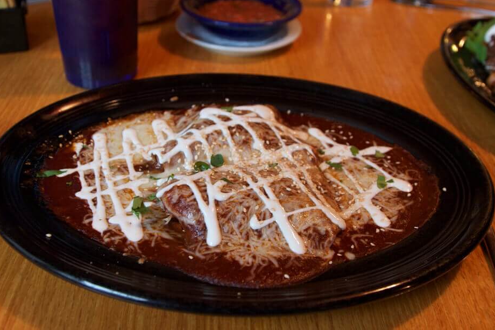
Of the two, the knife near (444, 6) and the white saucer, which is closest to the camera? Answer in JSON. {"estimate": "white saucer"}
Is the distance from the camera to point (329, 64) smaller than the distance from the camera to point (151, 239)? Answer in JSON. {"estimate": false}
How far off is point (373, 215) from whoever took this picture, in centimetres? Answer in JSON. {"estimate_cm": 58.6}
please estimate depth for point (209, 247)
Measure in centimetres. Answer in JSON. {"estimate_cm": 55.1}
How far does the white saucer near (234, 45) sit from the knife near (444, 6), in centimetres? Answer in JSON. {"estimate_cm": 33.9}
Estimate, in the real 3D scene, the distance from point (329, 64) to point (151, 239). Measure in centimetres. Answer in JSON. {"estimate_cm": 36.3}
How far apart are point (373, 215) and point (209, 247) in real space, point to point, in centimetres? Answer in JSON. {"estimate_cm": 13.0}
